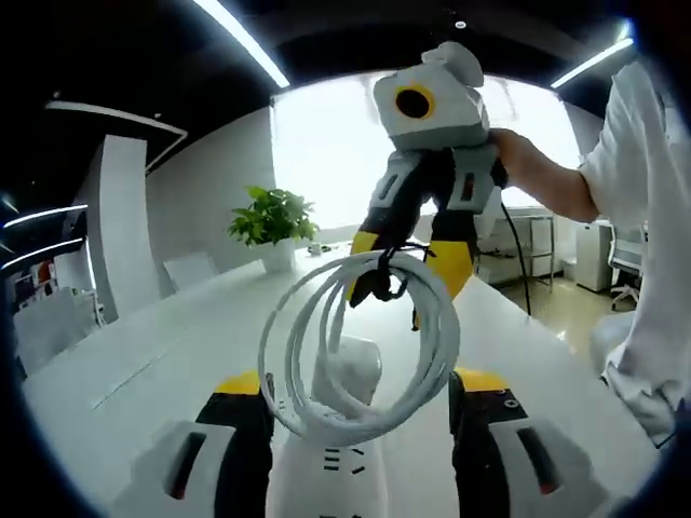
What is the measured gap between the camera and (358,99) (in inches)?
79.59

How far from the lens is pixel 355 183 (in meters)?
2.244

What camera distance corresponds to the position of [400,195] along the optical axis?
0.507ft

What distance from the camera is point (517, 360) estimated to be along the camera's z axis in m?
0.169

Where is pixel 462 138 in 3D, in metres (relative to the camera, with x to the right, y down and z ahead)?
(0.076, -0.094, 0.131)

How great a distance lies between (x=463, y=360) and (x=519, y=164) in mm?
201

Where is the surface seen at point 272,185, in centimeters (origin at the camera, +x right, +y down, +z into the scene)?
(-92.1, -92.4, 225.6)

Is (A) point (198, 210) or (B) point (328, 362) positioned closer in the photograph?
(B) point (328, 362)

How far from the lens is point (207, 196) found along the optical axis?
2.294 m

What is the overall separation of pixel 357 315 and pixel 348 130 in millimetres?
2358

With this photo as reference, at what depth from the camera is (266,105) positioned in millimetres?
2045

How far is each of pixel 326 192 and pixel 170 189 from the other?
2377 mm

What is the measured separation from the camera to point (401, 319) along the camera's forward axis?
317 millimetres

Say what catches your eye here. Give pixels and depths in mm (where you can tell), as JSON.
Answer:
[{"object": "potted plant", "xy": [270, 216], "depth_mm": 797}, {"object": "white power strip", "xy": [324, 480]}, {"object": "white table", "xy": [140, 356]}, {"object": "black tie", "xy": [378, 286]}]

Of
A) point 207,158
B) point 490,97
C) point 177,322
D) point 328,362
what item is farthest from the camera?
point 207,158

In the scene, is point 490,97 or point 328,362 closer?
point 328,362

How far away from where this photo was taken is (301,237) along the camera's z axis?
91.1 centimetres

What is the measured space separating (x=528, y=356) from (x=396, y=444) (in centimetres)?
15.5
